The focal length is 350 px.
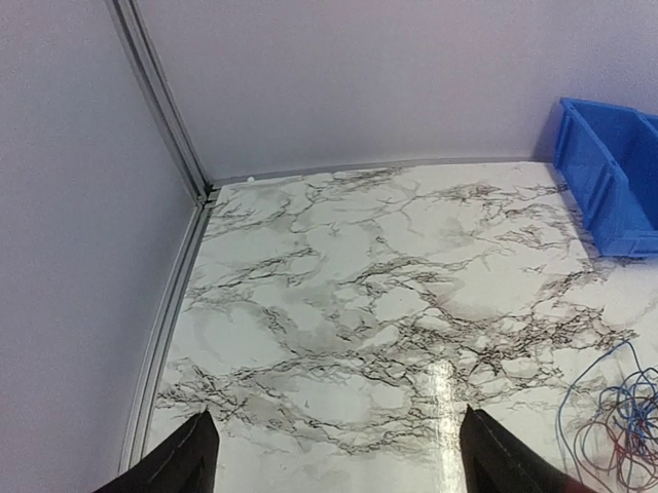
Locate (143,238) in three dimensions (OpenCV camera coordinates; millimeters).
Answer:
(-266, -20, 431)

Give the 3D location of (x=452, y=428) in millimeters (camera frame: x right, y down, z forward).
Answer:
(106, 158, 274)

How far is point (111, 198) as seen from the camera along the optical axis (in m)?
0.37

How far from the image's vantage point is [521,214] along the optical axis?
1.393 feet

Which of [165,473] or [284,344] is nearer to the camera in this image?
[165,473]

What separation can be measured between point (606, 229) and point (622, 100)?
283 mm

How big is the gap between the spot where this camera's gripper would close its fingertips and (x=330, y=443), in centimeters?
22.3

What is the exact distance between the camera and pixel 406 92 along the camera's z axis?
455 mm

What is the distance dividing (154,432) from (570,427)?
41.7 centimetres

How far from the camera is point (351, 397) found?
308 millimetres

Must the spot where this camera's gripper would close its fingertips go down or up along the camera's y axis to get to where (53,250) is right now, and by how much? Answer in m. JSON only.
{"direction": "up", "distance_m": 0.057}

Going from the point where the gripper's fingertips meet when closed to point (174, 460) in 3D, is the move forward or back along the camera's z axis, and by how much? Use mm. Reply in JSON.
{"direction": "back", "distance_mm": 27}

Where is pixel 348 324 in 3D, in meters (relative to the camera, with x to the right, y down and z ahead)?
(0.013, 0.074, 0.360)

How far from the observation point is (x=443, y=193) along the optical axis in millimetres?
469

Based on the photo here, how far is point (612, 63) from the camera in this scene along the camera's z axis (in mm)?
362

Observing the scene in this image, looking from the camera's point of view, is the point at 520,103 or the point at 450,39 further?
the point at 520,103

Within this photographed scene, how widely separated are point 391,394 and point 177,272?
0.34 metres

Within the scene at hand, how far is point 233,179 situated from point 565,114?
54.8cm

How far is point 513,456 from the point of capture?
0.205ft

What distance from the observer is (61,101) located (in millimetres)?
272

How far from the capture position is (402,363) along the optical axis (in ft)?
1.06

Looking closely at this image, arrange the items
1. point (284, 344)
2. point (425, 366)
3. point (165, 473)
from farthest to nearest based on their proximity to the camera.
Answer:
point (284, 344) > point (425, 366) > point (165, 473)

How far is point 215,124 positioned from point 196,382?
384mm

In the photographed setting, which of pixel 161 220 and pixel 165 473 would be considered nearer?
pixel 165 473

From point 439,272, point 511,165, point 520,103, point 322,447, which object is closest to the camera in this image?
point 322,447

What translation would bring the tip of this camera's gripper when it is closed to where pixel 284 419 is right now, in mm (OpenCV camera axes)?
(-50, 104, 209)

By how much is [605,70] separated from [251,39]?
0.53 m
